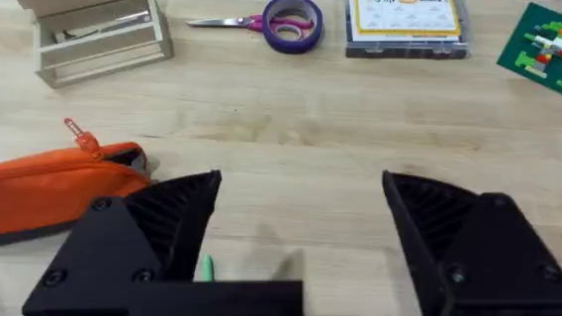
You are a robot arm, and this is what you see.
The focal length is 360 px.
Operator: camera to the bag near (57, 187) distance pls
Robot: About 16.2 in
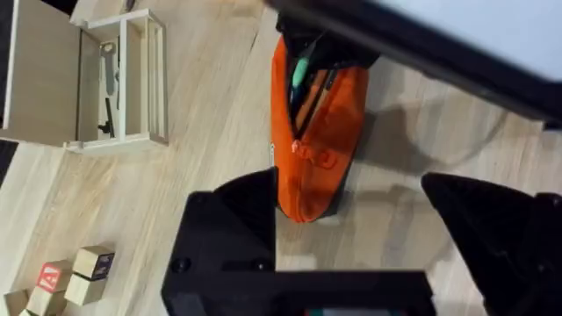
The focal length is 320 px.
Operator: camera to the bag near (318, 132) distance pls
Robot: About 12.0 in
